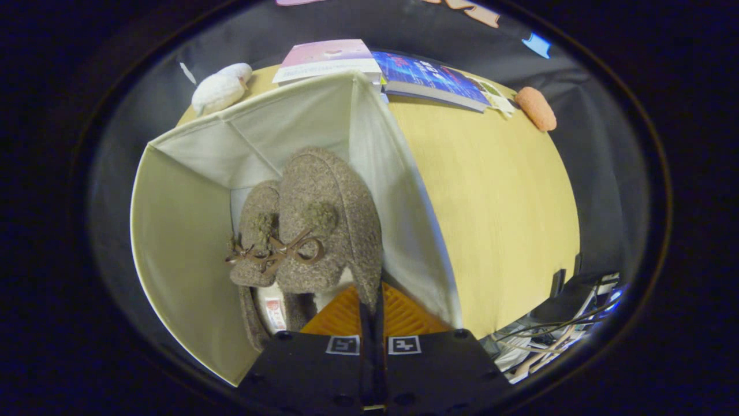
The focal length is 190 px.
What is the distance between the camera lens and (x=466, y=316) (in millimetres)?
221

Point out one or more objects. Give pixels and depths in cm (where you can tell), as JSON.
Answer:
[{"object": "open cream fabric storage box", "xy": [185, 231]}, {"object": "white plush toy", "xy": [219, 89]}, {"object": "wooden table", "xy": [496, 202], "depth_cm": 27.2}]

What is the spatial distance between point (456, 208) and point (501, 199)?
0.337ft

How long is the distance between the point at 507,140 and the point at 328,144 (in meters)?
0.396

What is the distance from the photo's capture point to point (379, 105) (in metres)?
0.085

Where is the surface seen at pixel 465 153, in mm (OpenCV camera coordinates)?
(157, -123, 286)

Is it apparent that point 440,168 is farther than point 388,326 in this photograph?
Yes

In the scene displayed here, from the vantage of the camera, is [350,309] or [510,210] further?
[510,210]

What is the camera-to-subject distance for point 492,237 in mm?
256

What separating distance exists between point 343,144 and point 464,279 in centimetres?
25.1

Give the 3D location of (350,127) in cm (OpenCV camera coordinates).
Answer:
(-2.0, -8.5, 14.3)

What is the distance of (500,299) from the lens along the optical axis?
23.3 cm

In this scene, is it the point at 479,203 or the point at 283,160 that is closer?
the point at 283,160

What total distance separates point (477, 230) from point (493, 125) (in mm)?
294

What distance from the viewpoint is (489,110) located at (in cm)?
33.5

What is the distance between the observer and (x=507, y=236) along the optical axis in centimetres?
26.1

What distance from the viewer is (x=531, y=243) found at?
0.872 feet

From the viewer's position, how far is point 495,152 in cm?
30.0
